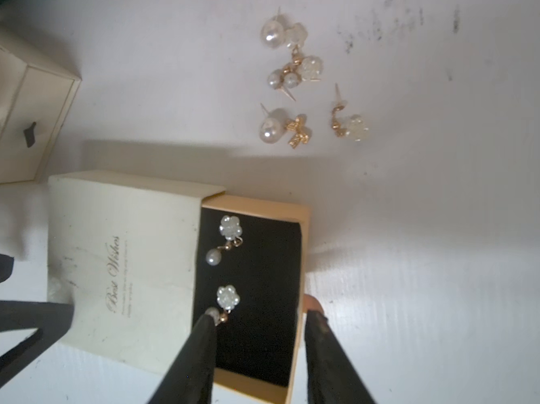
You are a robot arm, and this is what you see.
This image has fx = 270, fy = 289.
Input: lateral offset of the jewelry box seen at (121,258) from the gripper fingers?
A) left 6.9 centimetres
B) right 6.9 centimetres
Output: A) left 6.9 centimetres
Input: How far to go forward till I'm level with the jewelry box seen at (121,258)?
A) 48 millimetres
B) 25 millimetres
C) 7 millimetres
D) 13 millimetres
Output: A) 48 millimetres
